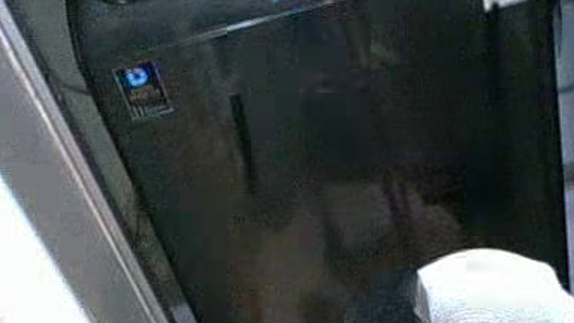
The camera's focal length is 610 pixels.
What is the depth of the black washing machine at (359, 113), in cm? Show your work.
Physical size ~ 51.7 cm
Opposite edges: (147, 212), (552, 24)
Apparent size = sqrt((552 - 147)**2 + (212 - 24)**2) = 447 px
Distance from the camera = focal length * physical size / apparent size = 610 * 51.7 / 447 = 70.6 cm
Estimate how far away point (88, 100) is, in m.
0.638
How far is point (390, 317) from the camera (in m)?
0.083
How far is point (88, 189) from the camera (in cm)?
64.1
